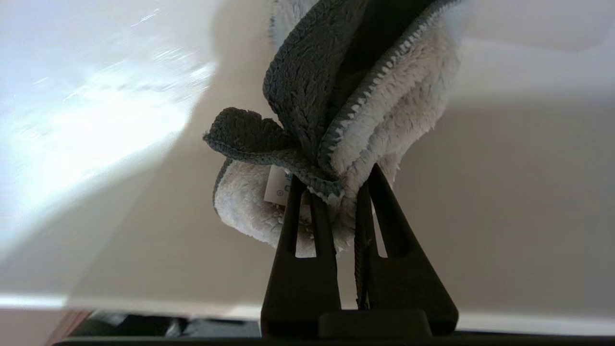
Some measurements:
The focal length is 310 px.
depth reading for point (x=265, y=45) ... 18.0 cm.
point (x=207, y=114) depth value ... 21.2 cm.
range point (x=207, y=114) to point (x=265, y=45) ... 6.3 cm.
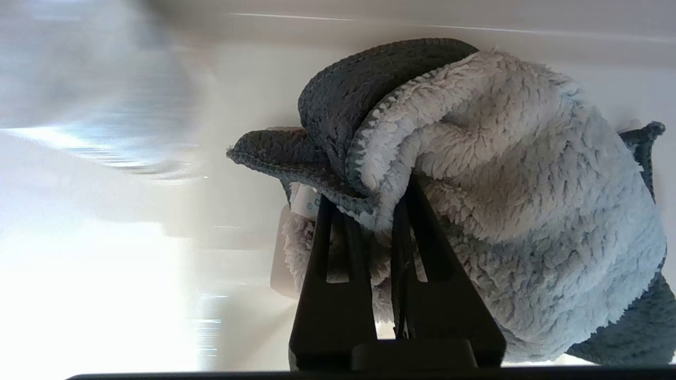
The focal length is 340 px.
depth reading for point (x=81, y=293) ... 20.1 cm.
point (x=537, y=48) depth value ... 15.6 cm.
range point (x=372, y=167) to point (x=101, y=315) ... 19.4 cm.
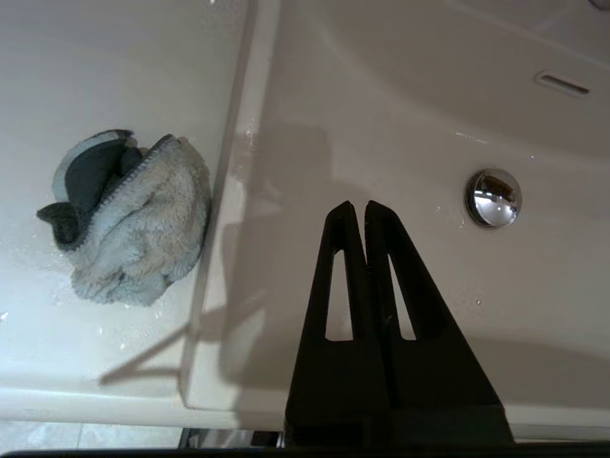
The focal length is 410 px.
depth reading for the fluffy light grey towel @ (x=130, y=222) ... 24.1 cm.
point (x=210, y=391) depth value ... 25.8 cm.
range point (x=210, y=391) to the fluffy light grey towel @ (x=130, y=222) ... 11.3 cm.
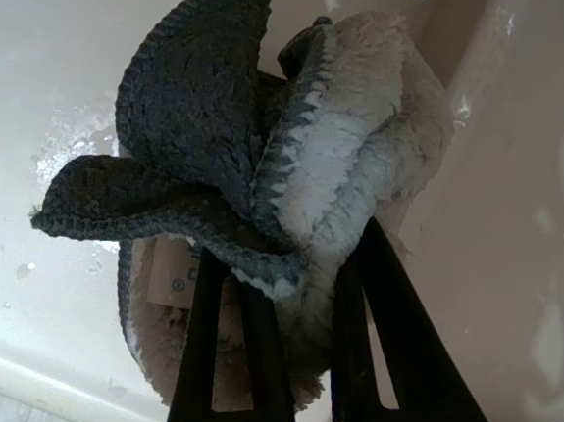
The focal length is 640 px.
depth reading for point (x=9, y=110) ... 27.8 cm.
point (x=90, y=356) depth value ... 29.1 cm.
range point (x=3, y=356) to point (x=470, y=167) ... 24.4 cm.
